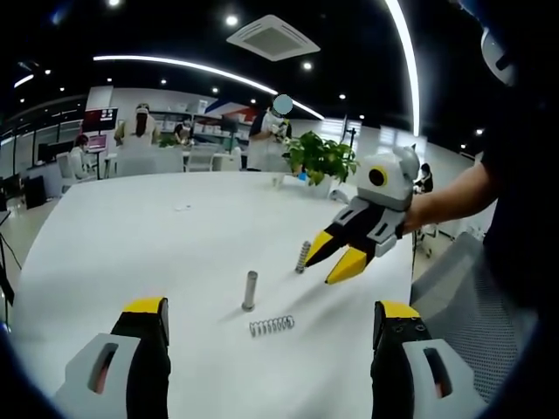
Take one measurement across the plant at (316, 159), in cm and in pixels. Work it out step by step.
Real size: about 33.1 cm
Edge pixels: (289, 149), (349, 172)
Size in pixels = sqrt((349 - 289)^2 + (172 - 149)^2) = 64 px
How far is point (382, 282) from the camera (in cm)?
30.7
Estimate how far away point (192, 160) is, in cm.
261.9
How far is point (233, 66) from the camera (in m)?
3.088
